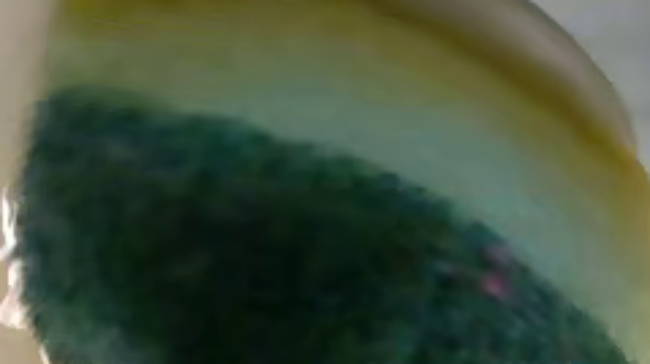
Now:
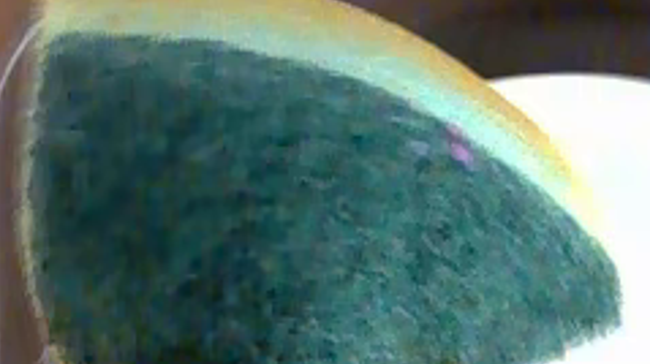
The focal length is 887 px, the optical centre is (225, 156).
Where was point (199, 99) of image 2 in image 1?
moved
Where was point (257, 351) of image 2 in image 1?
moved
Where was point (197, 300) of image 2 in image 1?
moved
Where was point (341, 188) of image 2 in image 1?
moved
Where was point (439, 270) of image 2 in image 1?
moved
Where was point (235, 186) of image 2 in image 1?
moved
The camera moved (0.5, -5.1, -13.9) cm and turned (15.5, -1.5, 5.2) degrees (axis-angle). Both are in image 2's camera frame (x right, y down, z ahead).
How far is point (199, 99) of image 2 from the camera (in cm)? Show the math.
Same point in image 1: it moved, so can't triangulate
Depth by eye ≈ 7.5 cm
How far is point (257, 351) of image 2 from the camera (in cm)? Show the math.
Same point in image 1: it moved, so can't triangulate
Depth by eye ≈ 7.7 cm
